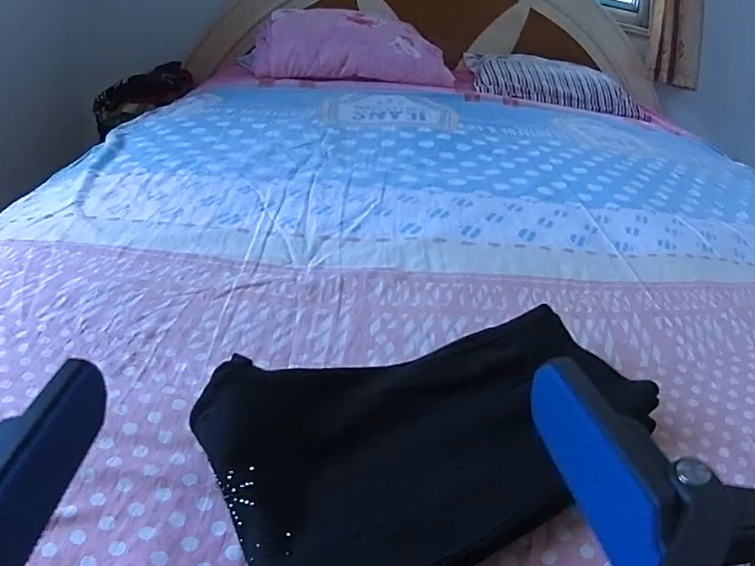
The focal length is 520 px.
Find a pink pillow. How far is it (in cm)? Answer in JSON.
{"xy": [347, 45], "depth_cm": 146.6}
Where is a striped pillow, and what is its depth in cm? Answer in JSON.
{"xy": [549, 80], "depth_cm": 155.2}
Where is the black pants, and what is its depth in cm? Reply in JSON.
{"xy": [397, 451], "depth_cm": 27.1}
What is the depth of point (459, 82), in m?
1.639
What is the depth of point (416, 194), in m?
0.704
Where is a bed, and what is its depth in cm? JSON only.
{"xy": [414, 247], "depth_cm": 56.3}
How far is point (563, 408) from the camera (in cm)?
9.2
